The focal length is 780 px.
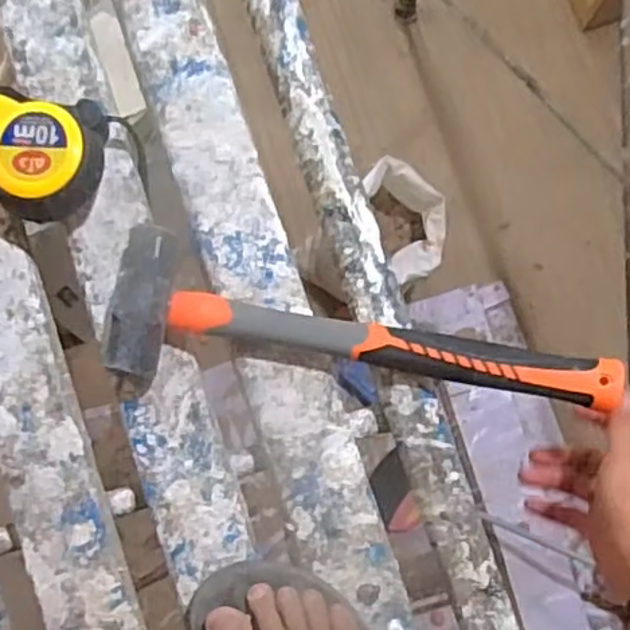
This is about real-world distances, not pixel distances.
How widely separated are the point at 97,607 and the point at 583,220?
80.29 inches

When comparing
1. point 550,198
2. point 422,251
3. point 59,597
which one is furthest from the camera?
point 550,198

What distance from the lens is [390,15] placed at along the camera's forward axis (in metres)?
2.547

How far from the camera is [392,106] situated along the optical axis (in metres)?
2.485

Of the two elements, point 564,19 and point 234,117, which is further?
point 564,19

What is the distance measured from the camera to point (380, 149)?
8.160 feet

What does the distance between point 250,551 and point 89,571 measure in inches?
4.69

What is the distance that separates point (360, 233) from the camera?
602 mm

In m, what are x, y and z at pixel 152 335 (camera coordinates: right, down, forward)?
(-0.115, 0.015, 0.541)

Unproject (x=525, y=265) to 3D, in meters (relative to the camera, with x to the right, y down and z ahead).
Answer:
(0.616, -0.137, 2.399)

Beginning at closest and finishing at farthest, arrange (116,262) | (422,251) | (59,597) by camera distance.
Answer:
1. (59,597)
2. (116,262)
3. (422,251)

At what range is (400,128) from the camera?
249.5cm

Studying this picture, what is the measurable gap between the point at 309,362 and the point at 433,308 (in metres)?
1.787

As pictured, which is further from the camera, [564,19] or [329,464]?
[564,19]

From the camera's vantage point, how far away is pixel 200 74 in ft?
2.051

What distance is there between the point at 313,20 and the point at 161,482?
2.124m

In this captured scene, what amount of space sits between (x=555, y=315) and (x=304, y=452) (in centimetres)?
191.8

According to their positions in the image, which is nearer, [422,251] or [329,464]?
[329,464]

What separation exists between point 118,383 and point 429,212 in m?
1.556

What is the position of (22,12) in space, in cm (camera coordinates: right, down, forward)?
(-23.2, -23.6, 62.5)

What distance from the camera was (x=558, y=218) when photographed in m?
2.331

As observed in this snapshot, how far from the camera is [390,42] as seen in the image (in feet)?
8.253

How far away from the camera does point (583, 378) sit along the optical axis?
0.567 m
